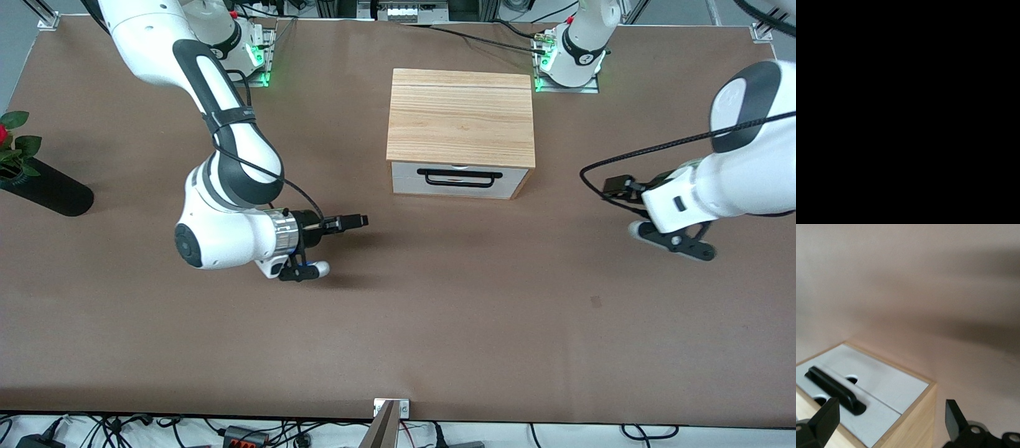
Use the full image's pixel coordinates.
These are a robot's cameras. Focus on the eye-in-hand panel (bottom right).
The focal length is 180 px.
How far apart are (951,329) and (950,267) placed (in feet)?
0.350

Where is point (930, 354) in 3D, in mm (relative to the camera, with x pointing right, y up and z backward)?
(48, -39, -383)

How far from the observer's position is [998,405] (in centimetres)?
33.4

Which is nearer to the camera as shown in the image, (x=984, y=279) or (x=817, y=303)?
(x=984, y=279)

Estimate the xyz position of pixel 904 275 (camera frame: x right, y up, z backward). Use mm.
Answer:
(-8, 116, -343)

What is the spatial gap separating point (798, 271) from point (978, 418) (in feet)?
2.190

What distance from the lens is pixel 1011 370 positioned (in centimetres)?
29.3

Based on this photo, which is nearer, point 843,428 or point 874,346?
point 843,428

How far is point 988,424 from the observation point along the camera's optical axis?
0.367m

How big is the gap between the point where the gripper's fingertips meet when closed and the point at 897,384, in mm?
240

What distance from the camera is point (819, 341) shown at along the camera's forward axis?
704mm

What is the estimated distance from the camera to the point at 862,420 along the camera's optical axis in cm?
31.7

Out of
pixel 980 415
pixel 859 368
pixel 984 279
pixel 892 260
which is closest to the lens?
pixel 984 279

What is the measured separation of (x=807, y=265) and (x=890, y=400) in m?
0.466

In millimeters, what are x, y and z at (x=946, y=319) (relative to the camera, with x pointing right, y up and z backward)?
(70, 30, -326)

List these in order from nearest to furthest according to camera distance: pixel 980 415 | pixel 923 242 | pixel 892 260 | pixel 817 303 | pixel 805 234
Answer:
pixel 923 242, pixel 892 260, pixel 980 415, pixel 805 234, pixel 817 303

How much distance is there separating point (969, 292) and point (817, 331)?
1.935 ft

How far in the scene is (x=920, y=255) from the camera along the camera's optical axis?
307mm

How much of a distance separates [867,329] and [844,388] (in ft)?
0.577

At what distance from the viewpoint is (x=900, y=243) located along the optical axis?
321mm

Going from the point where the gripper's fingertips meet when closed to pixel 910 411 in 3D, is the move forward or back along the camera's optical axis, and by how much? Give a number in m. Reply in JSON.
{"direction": "forward", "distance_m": 0.170}

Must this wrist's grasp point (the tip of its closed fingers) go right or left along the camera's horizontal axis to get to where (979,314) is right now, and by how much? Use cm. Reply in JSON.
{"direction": "right", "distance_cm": 12.6}

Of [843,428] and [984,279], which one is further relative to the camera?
[843,428]

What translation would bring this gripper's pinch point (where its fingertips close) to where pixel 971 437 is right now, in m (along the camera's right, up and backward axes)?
(0.047, 0.005, 0.066)

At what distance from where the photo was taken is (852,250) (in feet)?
1.306

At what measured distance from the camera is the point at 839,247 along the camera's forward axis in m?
0.421

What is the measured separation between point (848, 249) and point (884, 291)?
5.15 inches
